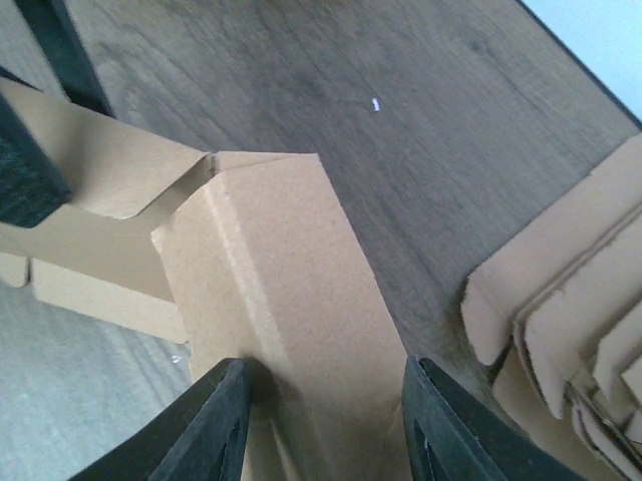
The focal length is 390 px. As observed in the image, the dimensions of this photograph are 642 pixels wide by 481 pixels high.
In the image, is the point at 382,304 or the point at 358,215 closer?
the point at 382,304

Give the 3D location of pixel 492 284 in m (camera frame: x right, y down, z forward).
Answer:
(0.144, 0.037, 0.325)

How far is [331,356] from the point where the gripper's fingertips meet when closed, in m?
0.006

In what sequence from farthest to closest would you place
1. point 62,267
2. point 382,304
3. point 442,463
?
1. point 62,267
2. point 382,304
3. point 442,463

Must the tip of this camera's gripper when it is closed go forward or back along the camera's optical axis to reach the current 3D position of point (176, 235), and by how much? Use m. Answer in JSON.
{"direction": "forward", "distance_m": 0.024}

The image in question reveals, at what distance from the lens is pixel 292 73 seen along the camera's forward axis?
367mm

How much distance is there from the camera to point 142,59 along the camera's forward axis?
348 millimetres

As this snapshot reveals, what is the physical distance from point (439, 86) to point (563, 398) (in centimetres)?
29.6

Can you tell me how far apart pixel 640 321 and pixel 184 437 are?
1.264 feet

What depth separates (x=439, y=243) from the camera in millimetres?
335

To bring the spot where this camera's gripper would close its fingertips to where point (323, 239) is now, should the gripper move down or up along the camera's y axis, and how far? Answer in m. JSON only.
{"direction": "up", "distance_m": 0.035}

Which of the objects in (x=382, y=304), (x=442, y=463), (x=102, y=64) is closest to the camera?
(x=442, y=463)

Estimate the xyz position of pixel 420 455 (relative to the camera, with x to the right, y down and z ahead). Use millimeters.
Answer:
(22, 47, 85)

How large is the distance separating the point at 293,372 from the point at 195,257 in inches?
1.75

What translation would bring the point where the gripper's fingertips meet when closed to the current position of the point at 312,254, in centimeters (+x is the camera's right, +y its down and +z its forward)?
(-0.3, -3.0, 1.8)

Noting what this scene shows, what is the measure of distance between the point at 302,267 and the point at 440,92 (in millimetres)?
342

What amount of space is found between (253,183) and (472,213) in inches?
11.18

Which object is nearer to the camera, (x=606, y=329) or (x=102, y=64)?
(x=606, y=329)

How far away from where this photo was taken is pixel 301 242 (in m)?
0.112

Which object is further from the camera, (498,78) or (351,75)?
(498,78)

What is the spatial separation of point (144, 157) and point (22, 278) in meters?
0.239

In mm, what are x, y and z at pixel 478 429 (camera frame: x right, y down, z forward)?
(25, 30, 61)

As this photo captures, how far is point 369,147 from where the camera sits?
1.163 feet

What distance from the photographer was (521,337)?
0.299 metres

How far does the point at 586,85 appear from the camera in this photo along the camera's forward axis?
0.420m

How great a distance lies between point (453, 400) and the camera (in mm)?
71

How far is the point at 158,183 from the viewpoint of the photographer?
0.106 metres
